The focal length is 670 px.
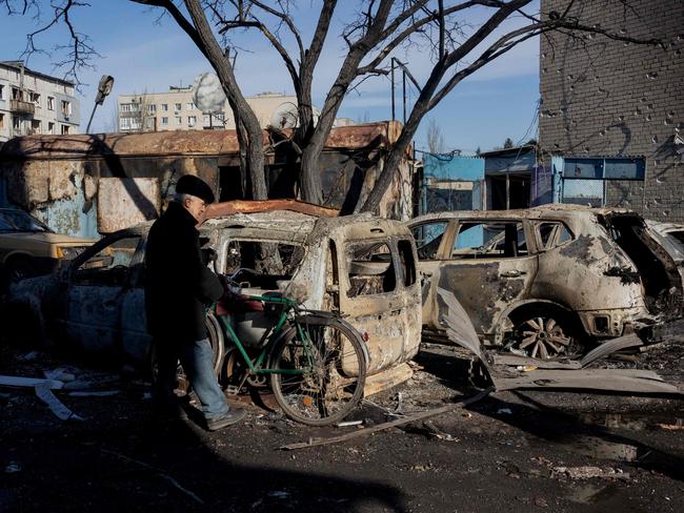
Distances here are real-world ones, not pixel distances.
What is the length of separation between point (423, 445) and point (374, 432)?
0.40 meters

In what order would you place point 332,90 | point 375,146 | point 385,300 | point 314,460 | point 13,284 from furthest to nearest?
point 375,146
point 332,90
point 13,284
point 385,300
point 314,460

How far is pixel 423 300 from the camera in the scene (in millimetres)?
7297

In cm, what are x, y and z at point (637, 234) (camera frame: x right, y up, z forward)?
(341, 25, 776)

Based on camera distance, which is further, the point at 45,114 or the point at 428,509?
the point at 45,114

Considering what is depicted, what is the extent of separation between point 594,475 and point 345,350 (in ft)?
6.57

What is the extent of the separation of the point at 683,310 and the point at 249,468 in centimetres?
548

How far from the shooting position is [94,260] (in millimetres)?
7473

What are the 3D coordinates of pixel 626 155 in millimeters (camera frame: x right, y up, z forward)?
(6145, 2192, 14484)

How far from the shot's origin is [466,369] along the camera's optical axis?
7207 mm

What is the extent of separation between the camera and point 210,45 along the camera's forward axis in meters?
9.05

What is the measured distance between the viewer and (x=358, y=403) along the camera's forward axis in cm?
529

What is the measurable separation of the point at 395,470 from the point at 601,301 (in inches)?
141

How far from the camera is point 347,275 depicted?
5.51 metres

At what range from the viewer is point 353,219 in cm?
582

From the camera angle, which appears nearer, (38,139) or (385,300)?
(385,300)

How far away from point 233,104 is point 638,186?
934cm

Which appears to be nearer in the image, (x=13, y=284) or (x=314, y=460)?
(x=314, y=460)

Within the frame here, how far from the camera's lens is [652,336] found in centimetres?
662

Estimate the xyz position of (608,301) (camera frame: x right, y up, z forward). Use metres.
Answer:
(2.74, -0.46, 6.88)

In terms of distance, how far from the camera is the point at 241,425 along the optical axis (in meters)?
5.21

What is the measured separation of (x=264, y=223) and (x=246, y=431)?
1.82 metres

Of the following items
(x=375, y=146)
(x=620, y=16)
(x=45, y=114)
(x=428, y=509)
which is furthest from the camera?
(x=45, y=114)
